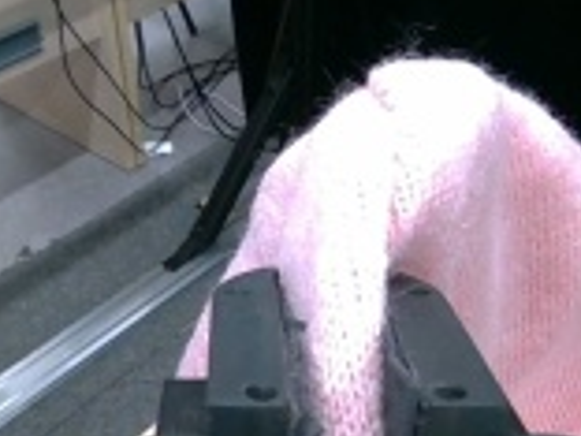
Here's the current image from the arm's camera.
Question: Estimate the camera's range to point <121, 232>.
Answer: about 1601 millimeters

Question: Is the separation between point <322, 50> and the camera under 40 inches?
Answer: nope

